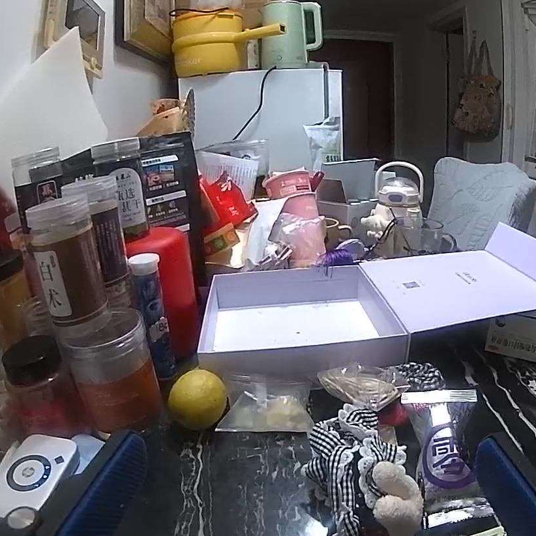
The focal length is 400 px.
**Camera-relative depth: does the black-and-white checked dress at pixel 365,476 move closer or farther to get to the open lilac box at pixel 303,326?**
farther

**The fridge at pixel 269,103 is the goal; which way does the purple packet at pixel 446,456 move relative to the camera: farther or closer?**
farther

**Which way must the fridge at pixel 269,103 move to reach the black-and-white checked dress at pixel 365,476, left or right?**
right

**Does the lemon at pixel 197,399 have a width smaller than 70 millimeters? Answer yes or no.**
yes

